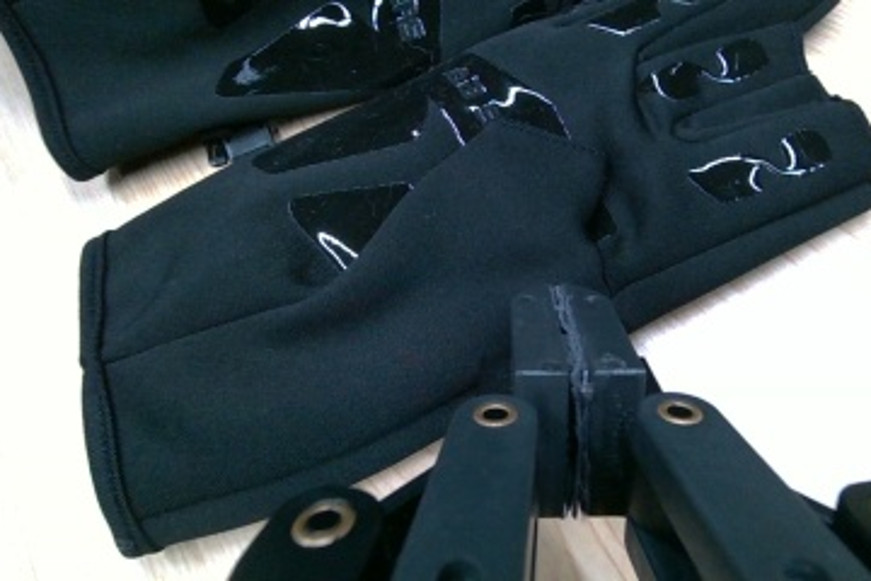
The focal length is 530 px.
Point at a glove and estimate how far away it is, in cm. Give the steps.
Pixel: (296, 296)
Edges: (85, 425), (806, 75)
Apparent size = sqrt((806 - 85)**2 + (425 - 75)**2) = 801 px
Real size ~ 18.5 cm
Depth = focal length * real size / apparent size = 530 * 18.5 / 801 = 12.2 cm
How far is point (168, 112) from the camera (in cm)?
15.3
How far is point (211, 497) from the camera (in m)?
0.099
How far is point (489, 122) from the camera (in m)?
0.133
